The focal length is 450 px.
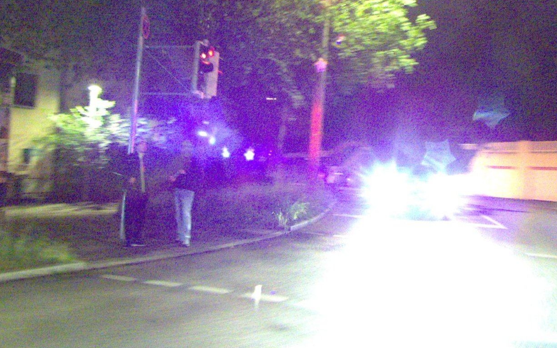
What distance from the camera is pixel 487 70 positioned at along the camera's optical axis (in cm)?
3115

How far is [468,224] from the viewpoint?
10.7 metres

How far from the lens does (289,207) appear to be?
10297 mm

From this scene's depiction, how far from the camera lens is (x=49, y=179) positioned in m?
16.5

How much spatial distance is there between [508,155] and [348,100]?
73.8 ft

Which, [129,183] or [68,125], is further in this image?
[68,125]

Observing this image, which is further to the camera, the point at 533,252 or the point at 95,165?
the point at 95,165

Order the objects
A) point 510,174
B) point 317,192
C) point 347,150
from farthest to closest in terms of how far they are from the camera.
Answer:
point 347,150
point 510,174
point 317,192

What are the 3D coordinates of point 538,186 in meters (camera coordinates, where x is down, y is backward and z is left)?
(0.77, -28.02, -16.78)

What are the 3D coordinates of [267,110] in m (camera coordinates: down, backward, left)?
(-2.87, -20.82, 0.50)

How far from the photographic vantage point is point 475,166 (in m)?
31.6

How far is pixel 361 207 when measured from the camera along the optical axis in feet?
45.8

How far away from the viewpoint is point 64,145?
666 inches

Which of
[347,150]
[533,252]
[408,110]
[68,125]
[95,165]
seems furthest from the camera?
[347,150]

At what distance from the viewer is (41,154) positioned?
1702 cm

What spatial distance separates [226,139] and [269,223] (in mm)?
14078

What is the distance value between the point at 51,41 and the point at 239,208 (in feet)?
17.7

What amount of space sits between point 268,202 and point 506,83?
93.5ft

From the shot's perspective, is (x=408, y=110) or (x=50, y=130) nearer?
(x=50, y=130)

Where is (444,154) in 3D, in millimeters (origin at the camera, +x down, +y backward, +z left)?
(-1481, -33718, -12823)

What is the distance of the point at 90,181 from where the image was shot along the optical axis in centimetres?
1755

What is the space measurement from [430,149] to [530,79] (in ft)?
27.9

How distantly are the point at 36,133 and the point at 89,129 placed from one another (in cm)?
207
